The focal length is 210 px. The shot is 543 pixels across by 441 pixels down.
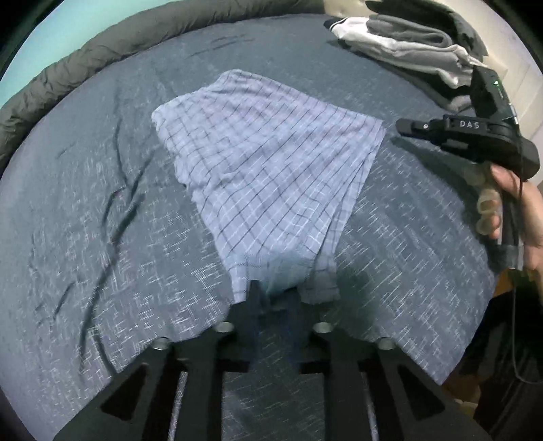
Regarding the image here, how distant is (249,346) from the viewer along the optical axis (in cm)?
7.2

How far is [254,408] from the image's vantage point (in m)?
0.113

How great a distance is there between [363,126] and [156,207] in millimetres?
267

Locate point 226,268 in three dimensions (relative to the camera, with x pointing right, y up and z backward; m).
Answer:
(-0.035, -0.028, -0.157)

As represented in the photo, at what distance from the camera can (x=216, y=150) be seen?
0.660ft

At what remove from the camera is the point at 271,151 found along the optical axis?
205mm

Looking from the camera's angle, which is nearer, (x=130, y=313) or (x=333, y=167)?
(x=130, y=313)

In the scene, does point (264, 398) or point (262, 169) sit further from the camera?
point (262, 169)

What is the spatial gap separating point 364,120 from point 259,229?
0.219 meters

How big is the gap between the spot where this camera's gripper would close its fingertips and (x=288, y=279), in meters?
0.022

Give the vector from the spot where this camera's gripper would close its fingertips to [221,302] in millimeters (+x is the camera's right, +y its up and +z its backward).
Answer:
(-38, -17, -16)

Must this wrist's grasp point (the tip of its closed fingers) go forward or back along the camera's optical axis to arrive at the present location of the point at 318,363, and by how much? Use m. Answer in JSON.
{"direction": "back", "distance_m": 0.065}

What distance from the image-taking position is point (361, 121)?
0.242 meters

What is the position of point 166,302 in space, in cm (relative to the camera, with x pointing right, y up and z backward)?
(-8.4, -5.5, -14.5)

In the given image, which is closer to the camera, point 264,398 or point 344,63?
point 264,398

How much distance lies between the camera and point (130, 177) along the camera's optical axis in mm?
193

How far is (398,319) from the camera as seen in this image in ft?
0.462

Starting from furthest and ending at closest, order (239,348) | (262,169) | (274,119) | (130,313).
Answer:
(274,119), (262,169), (130,313), (239,348)

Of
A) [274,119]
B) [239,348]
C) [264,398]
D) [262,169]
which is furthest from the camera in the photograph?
[274,119]

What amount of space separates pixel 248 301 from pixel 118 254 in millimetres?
145

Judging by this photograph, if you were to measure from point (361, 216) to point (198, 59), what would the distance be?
1.571 ft

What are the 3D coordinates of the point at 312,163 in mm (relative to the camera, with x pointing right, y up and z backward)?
(40, 69, -202)

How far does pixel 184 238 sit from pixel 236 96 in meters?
0.210

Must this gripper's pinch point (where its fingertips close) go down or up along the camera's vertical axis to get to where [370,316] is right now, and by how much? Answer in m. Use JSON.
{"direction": "down", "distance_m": 0.031}

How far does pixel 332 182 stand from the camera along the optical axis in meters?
0.192

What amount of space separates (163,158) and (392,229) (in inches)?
9.84

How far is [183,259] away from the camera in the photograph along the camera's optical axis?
0.160 meters
